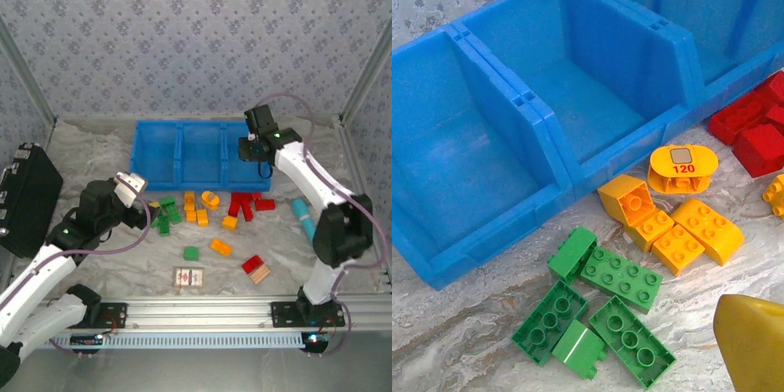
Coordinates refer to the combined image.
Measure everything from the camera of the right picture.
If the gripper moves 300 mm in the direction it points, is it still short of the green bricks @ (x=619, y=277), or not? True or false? False
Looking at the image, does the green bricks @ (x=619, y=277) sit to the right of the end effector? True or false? True
